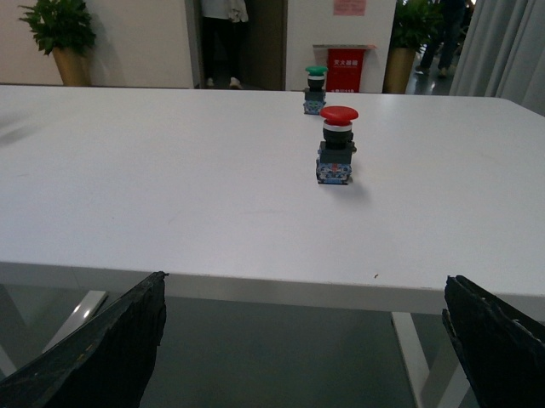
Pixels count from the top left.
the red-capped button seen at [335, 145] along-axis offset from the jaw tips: 24.3 cm
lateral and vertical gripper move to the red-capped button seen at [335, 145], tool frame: Right: 5.3 cm; down: 4.4 cm
